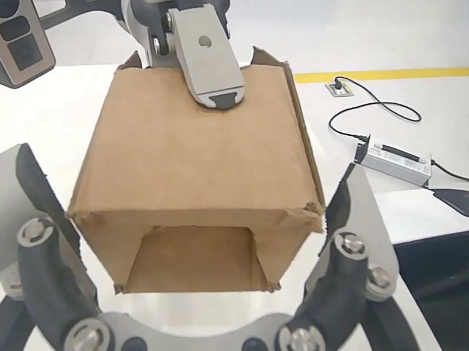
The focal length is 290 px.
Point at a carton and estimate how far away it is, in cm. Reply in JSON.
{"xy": [190, 198], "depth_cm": 9.2}
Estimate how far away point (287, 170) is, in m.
0.097
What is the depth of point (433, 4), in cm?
247.2
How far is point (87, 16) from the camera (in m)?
2.198
